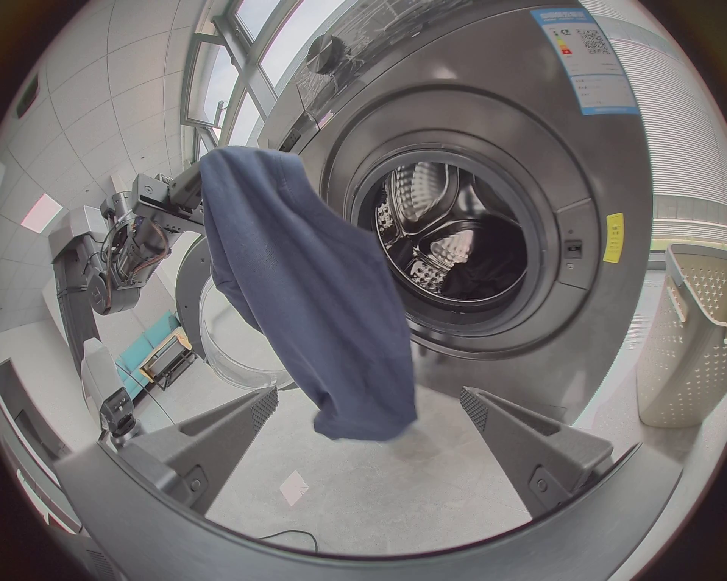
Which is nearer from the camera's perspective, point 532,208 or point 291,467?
point 532,208

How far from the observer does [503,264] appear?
347 mm

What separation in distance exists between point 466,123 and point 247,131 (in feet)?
6.917

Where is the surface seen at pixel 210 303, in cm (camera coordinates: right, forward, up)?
(-34.8, 37.7, -2.8)

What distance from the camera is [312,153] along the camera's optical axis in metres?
0.295

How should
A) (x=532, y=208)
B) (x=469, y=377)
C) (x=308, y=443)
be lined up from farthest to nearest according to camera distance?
(x=308, y=443)
(x=469, y=377)
(x=532, y=208)

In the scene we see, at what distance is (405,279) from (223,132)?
2.482 meters

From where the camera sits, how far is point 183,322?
0.379m

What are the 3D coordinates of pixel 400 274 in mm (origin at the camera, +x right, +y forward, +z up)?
(83, 454, 38)

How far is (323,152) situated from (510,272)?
40.9 cm

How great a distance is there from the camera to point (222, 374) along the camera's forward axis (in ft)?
1.183

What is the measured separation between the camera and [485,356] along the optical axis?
1.117 feet

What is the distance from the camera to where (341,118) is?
22.2cm

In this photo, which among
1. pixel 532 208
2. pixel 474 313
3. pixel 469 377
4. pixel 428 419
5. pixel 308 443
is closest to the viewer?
pixel 532 208

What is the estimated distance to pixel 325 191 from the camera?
345 millimetres

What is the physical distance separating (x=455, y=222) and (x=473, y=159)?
348 mm

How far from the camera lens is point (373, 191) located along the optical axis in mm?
295

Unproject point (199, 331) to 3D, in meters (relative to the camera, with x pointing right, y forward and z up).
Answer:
(-0.405, 0.391, -0.099)

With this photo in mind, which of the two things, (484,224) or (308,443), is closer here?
(484,224)

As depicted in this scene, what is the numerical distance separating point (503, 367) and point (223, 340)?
0.627 m

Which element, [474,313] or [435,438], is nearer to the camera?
[474,313]

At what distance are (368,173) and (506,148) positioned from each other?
190 mm

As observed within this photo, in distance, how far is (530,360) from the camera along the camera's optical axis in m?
0.269
